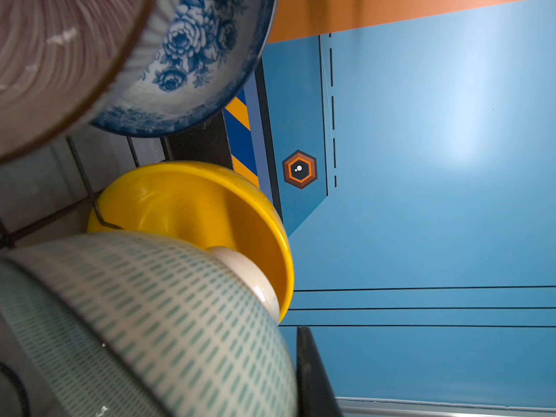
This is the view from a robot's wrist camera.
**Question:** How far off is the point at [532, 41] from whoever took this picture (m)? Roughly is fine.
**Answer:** 0.23 m

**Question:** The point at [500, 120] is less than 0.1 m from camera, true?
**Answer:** No

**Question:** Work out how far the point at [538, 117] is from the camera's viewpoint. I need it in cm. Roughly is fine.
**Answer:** 25 cm

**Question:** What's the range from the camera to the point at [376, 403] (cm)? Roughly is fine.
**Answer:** 46 cm

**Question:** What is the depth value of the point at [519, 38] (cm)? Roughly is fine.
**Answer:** 23 cm

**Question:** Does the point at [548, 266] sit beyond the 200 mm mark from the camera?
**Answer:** Yes

